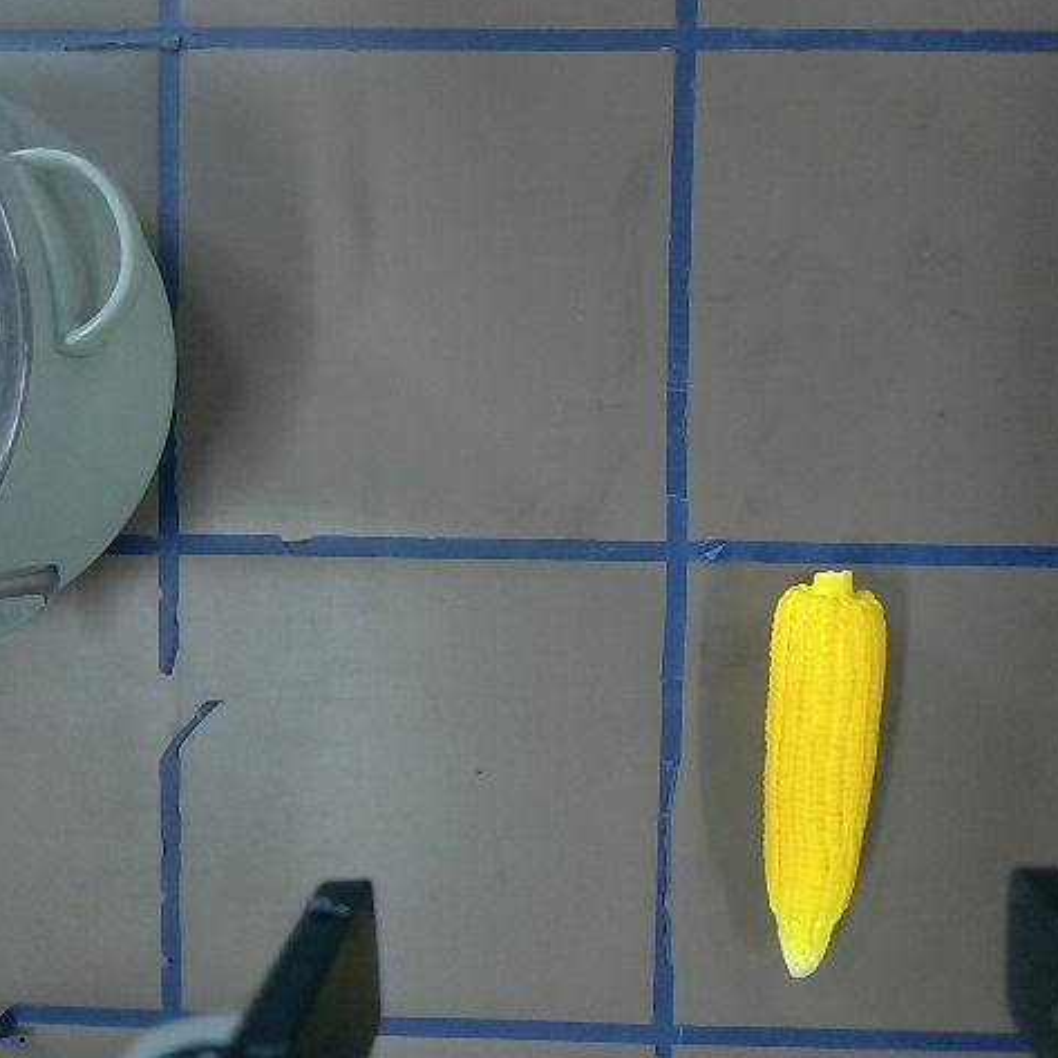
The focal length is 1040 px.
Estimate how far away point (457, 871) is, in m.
0.506
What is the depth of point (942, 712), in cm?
49.6
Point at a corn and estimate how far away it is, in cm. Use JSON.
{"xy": [830, 627], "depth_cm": 45.0}
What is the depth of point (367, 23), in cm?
48.2
